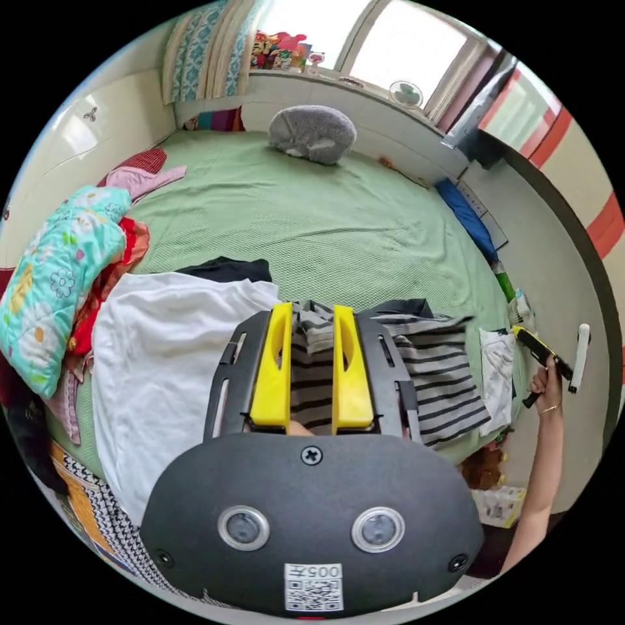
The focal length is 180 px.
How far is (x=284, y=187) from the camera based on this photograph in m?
0.54

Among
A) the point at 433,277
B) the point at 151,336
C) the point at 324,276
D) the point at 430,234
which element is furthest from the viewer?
the point at 430,234

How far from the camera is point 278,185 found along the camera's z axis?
539 mm

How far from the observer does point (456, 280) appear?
0.58 m

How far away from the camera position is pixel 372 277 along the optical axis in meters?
0.46

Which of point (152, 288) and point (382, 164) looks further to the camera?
point (382, 164)

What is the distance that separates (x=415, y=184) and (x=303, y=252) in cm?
114.4

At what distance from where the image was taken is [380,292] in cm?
44.9

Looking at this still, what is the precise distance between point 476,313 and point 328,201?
0.69 m

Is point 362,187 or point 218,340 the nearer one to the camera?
point 218,340

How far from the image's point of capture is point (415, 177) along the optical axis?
38.11 inches

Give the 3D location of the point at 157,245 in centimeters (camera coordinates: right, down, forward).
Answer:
(-39.9, -18.1, 33.7)

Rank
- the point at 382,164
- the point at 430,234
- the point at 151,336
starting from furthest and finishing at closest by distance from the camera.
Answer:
the point at 382,164 > the point at 430,234 > the point at 151,336

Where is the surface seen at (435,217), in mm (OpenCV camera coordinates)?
(651, -539, 775)

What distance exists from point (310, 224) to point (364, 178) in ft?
1.87

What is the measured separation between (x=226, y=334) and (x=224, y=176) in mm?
653

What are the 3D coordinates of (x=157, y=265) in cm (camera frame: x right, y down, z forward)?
(-36.8, -12.2, 32.0)

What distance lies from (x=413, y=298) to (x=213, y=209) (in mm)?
622

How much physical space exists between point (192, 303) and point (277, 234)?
12.93 inches

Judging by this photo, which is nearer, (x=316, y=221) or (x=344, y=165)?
(x=316, y=221)

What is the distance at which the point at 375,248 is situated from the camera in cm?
52.0

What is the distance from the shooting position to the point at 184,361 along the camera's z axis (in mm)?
177

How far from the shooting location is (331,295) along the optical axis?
0.41 meters
